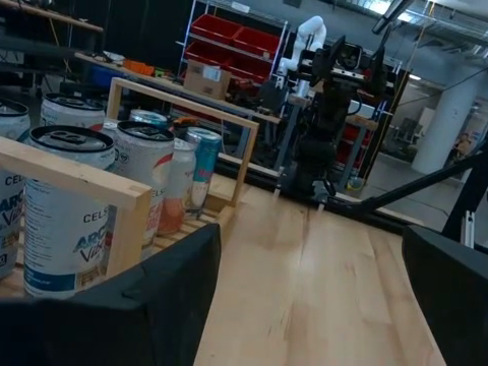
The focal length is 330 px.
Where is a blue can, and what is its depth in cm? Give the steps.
Location: (202, 137)
Edges: (203, 128), (203, 204)
Apparent size = 204 - 128 = 76 px
Physical size ~ 11.8 cm
Depth = focal length * physical size / apparent size = 330 * 11.8 / 76 = 51.2 cm
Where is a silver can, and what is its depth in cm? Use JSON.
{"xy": [67, 110], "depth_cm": 31.9}
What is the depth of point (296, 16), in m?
4.139
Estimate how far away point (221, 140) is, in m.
0.498
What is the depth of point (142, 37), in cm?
329.4
